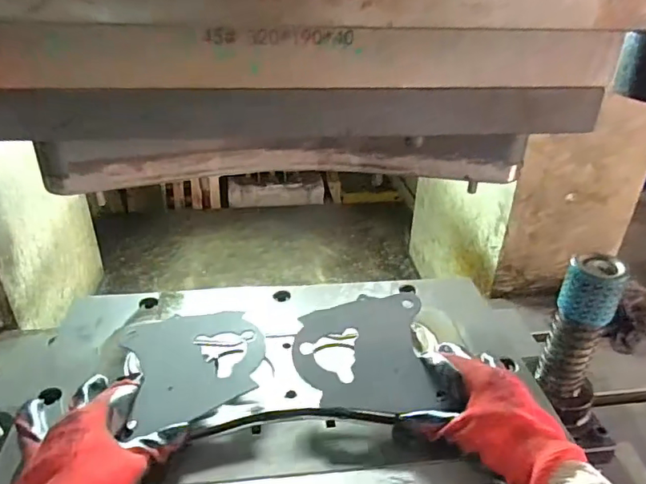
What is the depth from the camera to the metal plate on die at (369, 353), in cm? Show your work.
Edge pixels: (292, 363), (422, 363)
Actual span across the line of sight ~ 12.1 cm
Span in pixels = 422 - 292 = 130 px
Focal length ~ 510 px
Distance from the camera = focal length * actual span / span in pixels = 510 * 12.1 / 130 = 47.5 cm
